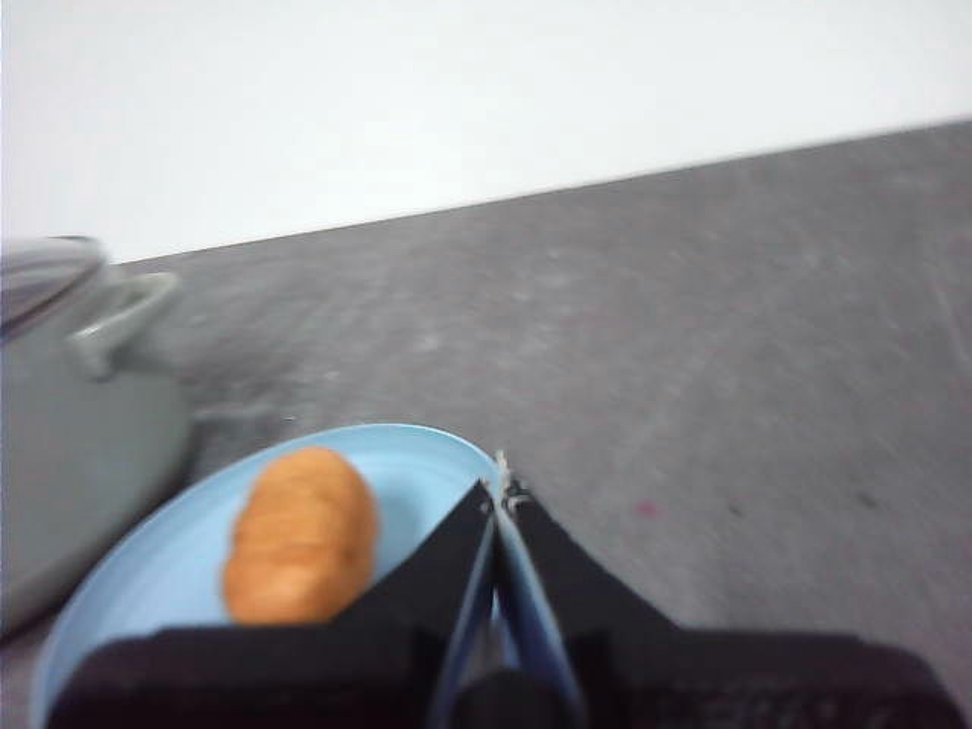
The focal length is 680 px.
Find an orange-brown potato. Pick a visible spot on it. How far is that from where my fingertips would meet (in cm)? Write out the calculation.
Where the fingertips would meet: at (497, 494), depth ≈ 13.4 cm
Orange-brown potato: at (306, 530), depth ≈ 26.5 cm
Forward = object depth - fingertip depth = 26.5 - 13.4 = 13.1 cm
Right of the fingertips ≈ -7.4 cm
Down from the fingertips ≈ 3.9 cm
Straight-line distance = √(forward² + right² + down²) = √(13.1² + (-7.4)² + 3.9²) = 15.5 cm
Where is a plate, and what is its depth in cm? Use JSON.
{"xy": [157, 580], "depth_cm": 33.2}
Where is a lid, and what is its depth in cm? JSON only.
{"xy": [38, 266], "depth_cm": 43.1}
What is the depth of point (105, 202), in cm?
87.9
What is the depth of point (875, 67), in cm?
65.3
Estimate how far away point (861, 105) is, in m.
0.673
